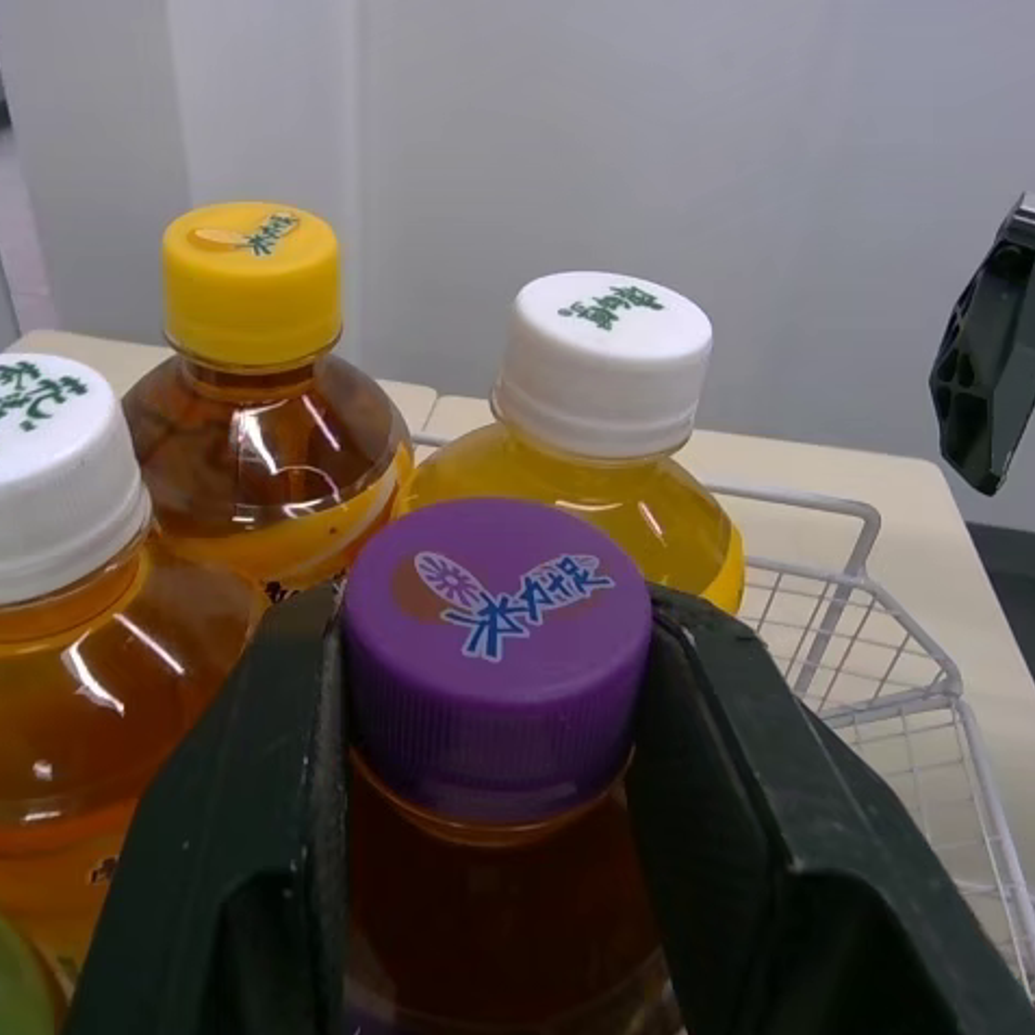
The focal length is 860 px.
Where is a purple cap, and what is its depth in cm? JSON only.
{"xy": [495, 612], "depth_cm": 8.2}
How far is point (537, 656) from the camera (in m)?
0.08
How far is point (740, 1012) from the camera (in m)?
0.07
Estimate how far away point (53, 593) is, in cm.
10.6
